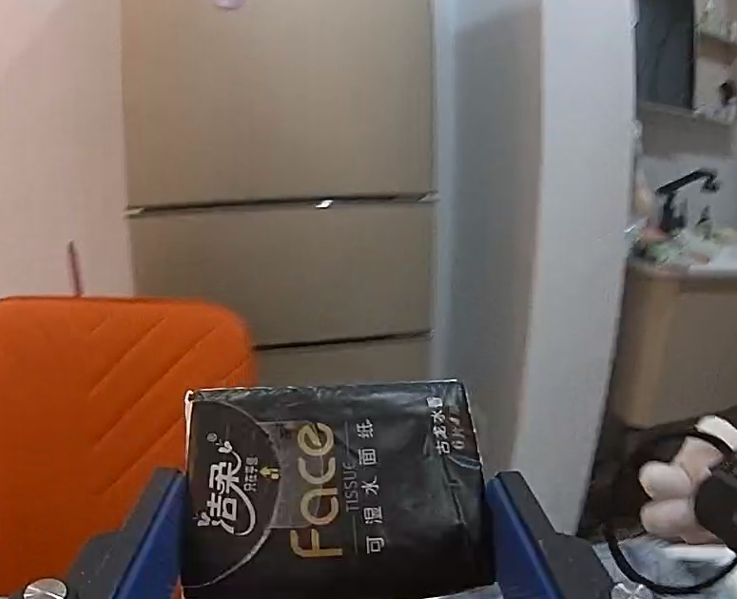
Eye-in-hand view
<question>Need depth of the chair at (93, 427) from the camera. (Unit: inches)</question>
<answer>Close to 21.1 inches.</answer>
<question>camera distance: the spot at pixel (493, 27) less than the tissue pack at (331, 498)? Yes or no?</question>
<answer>no</answer>
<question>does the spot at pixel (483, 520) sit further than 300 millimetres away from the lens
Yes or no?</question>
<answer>no</answer>
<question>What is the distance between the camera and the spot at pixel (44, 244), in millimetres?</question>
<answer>The camera is 1286 millimetres from the spot at pixel (44, 244).</answer>
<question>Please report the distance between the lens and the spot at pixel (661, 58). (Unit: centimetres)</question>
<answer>Looks like 151.0 centimetres.</answer>
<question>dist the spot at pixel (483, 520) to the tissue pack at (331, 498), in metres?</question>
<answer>0.031 metres</answer>
